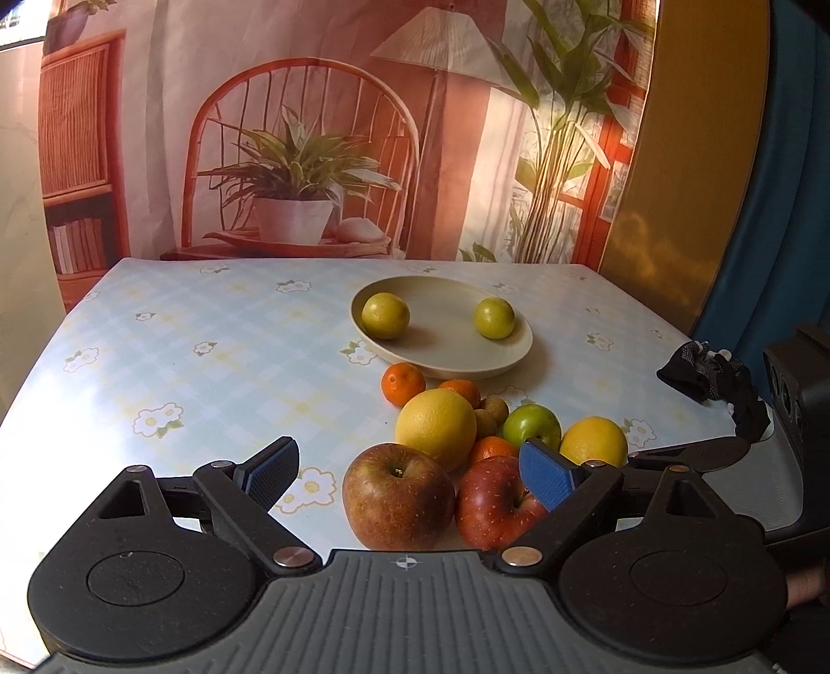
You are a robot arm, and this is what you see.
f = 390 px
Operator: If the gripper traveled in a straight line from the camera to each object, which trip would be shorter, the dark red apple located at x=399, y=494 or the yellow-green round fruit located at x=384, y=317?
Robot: the dark red apple
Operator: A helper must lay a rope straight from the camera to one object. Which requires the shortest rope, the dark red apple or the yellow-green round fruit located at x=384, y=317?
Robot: the dark red apple
